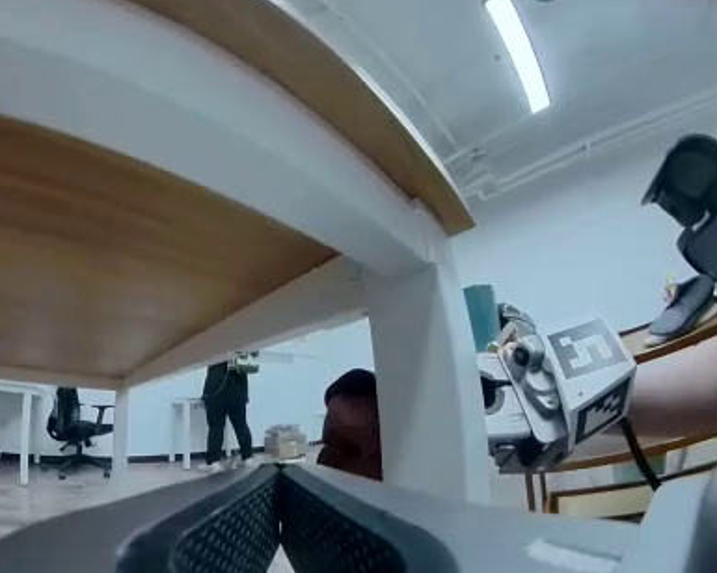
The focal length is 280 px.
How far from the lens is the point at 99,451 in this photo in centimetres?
168.0

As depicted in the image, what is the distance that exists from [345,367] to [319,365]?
489 millimetres

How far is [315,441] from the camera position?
3978 mm

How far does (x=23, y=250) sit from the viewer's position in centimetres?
12.5

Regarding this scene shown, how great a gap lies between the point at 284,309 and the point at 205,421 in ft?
10.985

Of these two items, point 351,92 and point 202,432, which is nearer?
point 351,92

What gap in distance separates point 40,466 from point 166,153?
3284 millimetres

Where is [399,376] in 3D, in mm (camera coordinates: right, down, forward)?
(25, 51, 158)

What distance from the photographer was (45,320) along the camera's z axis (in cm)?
23.7

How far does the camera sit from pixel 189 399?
7.493ft

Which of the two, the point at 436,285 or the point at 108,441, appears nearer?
the point at 436,285

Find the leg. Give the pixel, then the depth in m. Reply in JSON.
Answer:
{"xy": [419, 380], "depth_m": 0.151}

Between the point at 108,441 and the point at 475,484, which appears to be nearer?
the point at 475,484

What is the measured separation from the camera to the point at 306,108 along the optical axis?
0.384 ft

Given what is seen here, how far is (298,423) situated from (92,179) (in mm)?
4354

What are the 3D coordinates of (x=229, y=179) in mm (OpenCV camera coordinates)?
(-43, -39, 90)

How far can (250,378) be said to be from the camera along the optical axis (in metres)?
3.460

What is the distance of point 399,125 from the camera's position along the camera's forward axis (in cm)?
14.1
